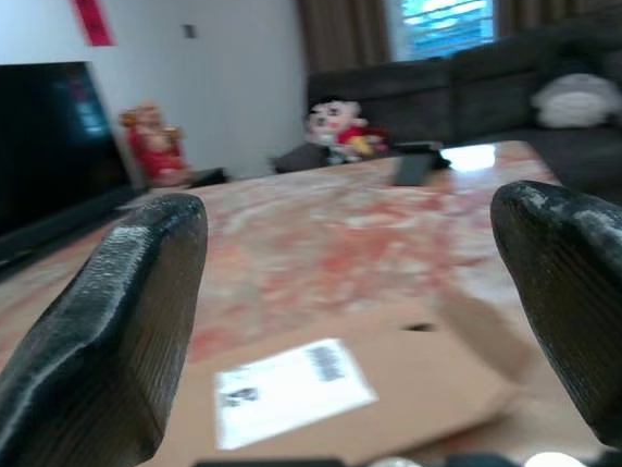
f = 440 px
Query: Estimate depth: the spot at pixel column 355, row 225. Round it.
Result: approx. 61 cm
Query: Estimate depth: the spot at pixel column 533, row 318. Round it.
Result: approx. 9 cm
Query: Estimate depth: the spot at pixel column 294, row 291. Round it.
Result: approx. 46 cm
Query: Estimate depth: the spot at pixel column 95, row 420. Round it.
Result: approx. 6 cm
Query: Estimate depth: the spot at pixel column 236, row 390. Round it.
Result: approx. 31 cm
